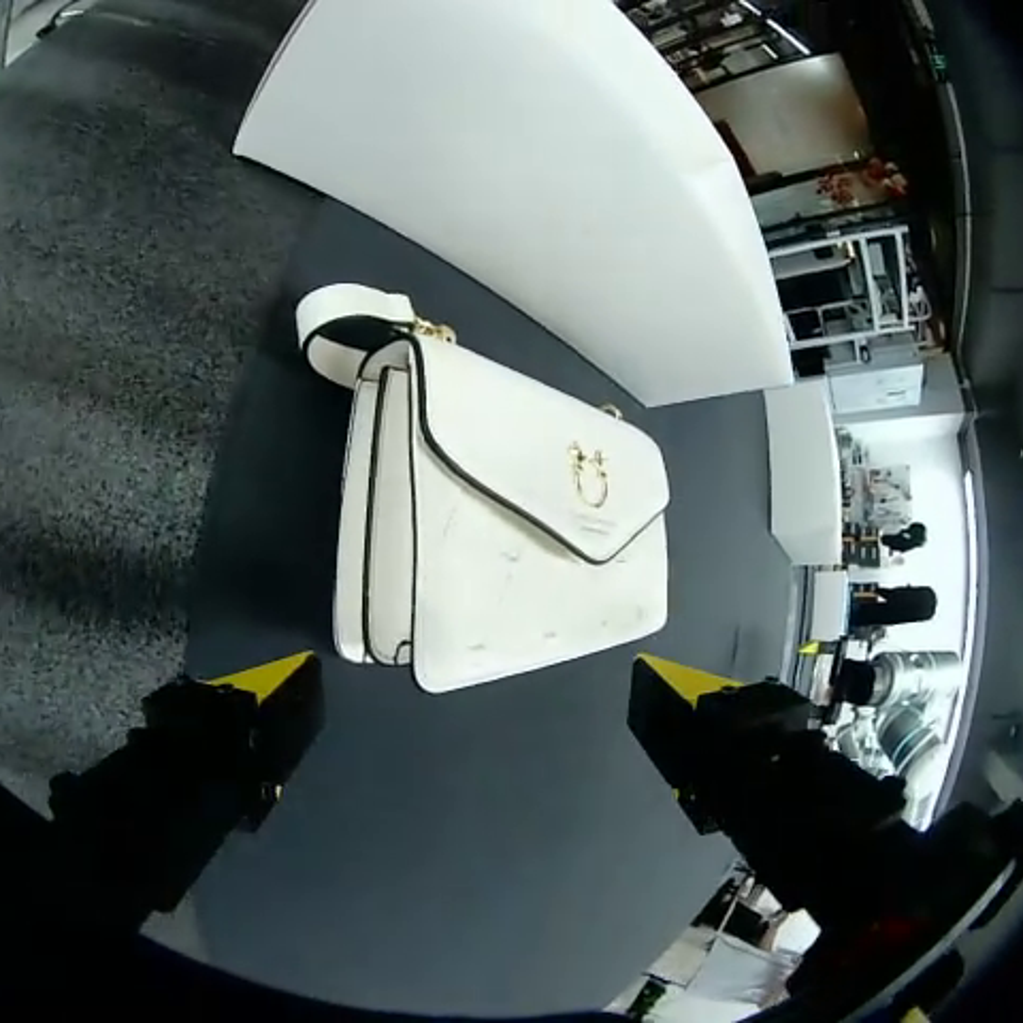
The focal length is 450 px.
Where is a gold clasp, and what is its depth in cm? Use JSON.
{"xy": [582, 459], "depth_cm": 21.0}
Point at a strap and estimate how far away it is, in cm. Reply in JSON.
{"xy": [335, 303], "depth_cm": 15.1}
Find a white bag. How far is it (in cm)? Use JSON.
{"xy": [501, 533], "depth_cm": 17.4}
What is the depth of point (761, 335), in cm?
23.9
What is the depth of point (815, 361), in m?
3.681
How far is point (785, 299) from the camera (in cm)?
307.5
